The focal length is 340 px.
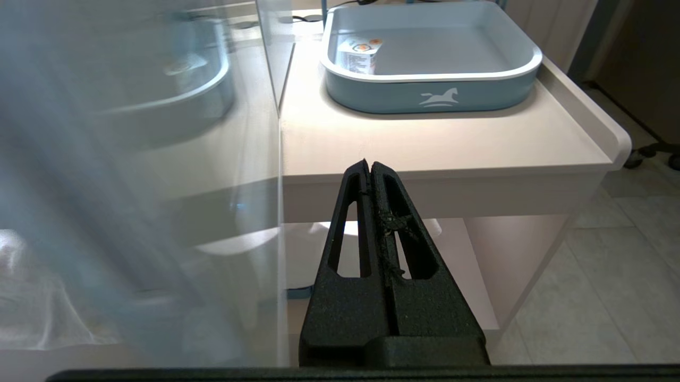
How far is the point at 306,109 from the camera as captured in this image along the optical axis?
1.782ft

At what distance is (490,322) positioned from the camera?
2.579ft

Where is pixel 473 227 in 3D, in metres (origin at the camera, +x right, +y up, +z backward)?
(0.350, -0.092, -0.915)

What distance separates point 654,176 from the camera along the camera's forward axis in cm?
160.5

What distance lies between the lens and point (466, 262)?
35.33 inches

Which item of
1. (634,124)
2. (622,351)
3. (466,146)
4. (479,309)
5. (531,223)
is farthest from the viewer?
(634,124)

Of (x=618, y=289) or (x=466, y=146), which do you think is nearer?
(x=466, y=146)

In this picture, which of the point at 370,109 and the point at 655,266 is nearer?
the point at 370,109

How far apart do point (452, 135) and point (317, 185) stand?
0.202 m

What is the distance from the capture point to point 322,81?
0.603 metres

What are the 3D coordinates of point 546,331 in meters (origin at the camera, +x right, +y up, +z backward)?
(0.690, -0.465, -1.150)

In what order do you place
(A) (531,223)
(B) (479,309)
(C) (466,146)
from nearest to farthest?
(C) (466,146) < (A) (531,223) < (B) (479,309)

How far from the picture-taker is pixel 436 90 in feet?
1.627

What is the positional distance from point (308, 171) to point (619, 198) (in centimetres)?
167.9

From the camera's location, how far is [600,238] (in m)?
1.389

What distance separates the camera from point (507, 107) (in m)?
0.521

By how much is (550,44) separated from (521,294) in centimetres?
75.8

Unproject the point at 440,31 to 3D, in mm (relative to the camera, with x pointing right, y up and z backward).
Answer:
(213, 343, -734)

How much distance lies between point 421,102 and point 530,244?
33.8 cm

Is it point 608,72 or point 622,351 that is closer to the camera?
point 622,351

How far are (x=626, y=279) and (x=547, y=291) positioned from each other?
31.2cm

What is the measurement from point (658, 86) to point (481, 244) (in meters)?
1.708

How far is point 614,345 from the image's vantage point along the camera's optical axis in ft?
3.672
